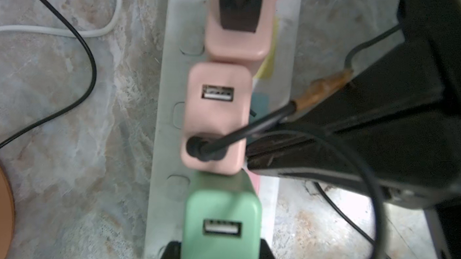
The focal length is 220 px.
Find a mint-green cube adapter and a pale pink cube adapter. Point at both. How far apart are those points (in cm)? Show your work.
Mint-green cube adapter: at (222, 198), depth ≈ 6.8 cm
Pale pink cube adapter: at (219, 115), depth ≈ 8.1 cm
Difference in the image plane ≈ 2.4 cm
Depth difference = 8.1 - 6.8 = 1.3 cm
Total distance = sqrt(difference in the image plane^2 + depth difference^2) = sqrt(2.4^2 + 1.3^2) = 2.7 cm
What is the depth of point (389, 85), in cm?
7.1
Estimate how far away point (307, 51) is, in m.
0.15
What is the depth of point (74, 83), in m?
0.17
